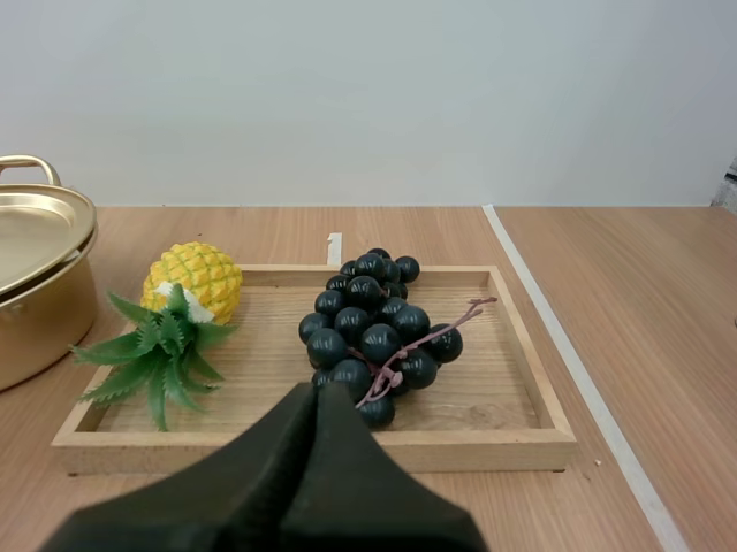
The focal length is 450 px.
[request] I'd like the distance from the camera to the toy pineapple located at (192,281).
A) 6.0 in B) 10.4 in
[reply] B) 10.4 in
[request] Say whether the wooden tray located at (507,450) sits closer to the lens than the spot at (693,355) does.
A) No B) Yes
[reply] B) Yes
[request] From this vantage point, how far off is the spot at (594,51)?
A) 9.6 in B) 15.9 in C) 5.8 in D) 3.5 in
[reply] B) 15.9 in
[request] Say which is more distant from the camera: the spot at (314,246) or the spot at (720,515).
A) the spot at (720,515) B) the spot at (314,246)
[reply] B) the spot at (314,246)
[request] The spot at (590,317) closer than 5.4 in to the lens?
A) Yes B) No
[reply] B) No
[request] Which one's nearer, the spot at (477,54) or the spot at (160,286)?
A) the spot at (160,286) B) the spot at (477,54)
[reply] A) the spot at (160,286)
